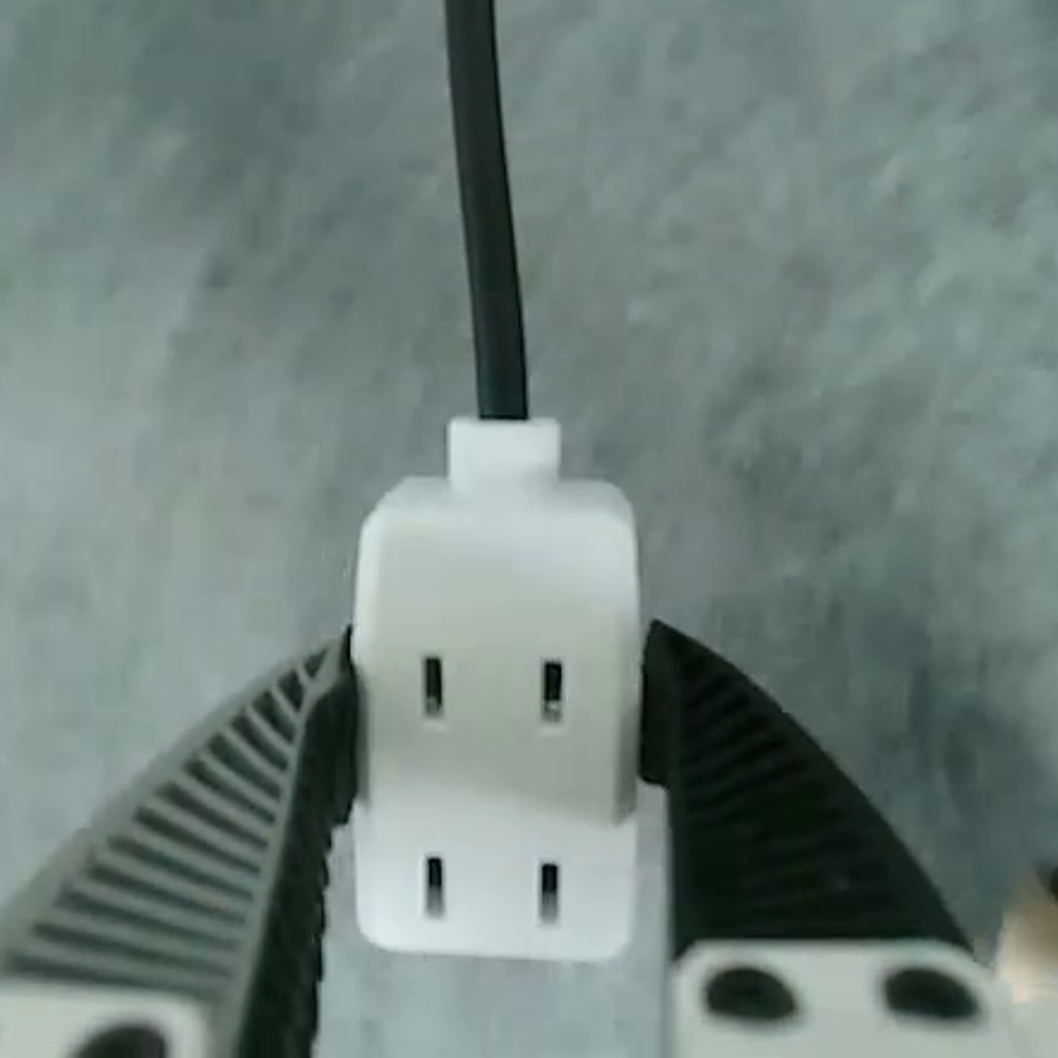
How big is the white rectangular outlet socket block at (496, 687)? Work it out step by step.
Real size ≈ 5.9 cm
Opposite edges: (496, 423), (496, 956)
Apparent size = 956 - 423 = 533 px
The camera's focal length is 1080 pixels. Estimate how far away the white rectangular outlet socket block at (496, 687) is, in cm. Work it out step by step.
Depth = focal length * real size / apparent size = 1080 * 5.9 / 533 = 12.0 cm
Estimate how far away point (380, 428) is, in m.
0.21
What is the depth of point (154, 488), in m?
0.22
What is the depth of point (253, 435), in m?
0.22
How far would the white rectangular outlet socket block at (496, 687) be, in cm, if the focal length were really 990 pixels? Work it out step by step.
Depth = focal length * real size / apparent size = 990 * 5.9 / 533 = 11.0 cm
